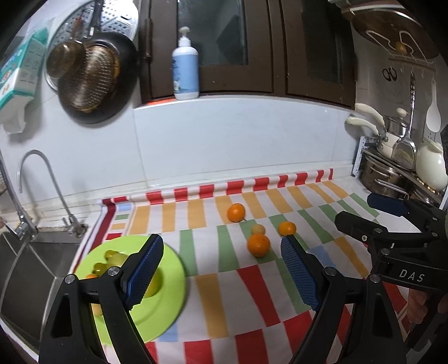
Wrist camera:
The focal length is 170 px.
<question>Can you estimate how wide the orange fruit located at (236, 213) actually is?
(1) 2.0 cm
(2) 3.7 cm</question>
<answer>2</answer>
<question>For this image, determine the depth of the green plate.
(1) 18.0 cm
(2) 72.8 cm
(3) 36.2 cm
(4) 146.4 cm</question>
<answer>1</answer>
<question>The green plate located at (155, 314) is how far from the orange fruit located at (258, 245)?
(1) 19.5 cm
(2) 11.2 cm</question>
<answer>1</answer>
